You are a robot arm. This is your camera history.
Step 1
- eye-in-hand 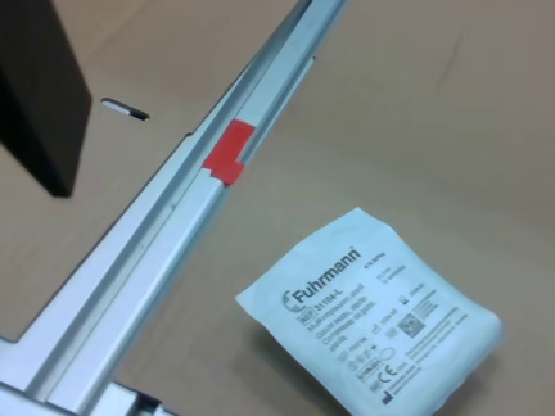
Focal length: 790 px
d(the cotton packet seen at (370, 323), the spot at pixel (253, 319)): 2 inches
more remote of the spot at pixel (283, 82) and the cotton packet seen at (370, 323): the spot at pixel (283, 82)
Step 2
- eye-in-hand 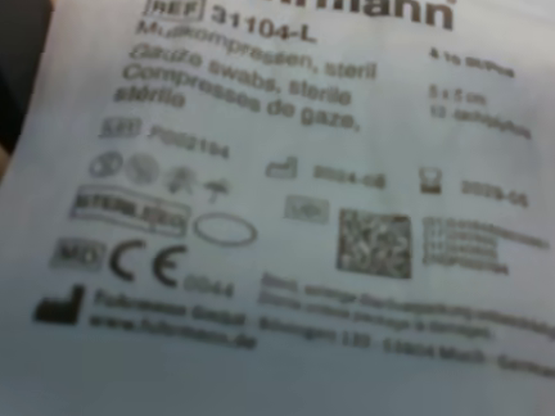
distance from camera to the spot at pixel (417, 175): 4 inches
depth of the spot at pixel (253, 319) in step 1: 14 inches
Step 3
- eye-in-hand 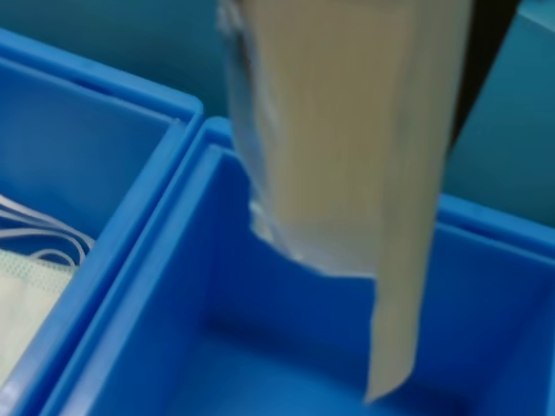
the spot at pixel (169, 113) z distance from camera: 12 inches
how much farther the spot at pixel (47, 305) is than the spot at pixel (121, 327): 5 inches
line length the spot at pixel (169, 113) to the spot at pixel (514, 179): 9 inches
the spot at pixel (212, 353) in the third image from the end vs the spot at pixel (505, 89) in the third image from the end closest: the spot at pixel (212, 353) in the third image from the end
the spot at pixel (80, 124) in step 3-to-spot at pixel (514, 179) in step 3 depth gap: 5 inches
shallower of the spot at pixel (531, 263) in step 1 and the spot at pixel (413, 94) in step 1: the spot at pixel (531, 263) in step 1
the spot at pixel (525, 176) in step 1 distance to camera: 16 inches
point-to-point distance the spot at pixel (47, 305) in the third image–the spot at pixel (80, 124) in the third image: 4 inches
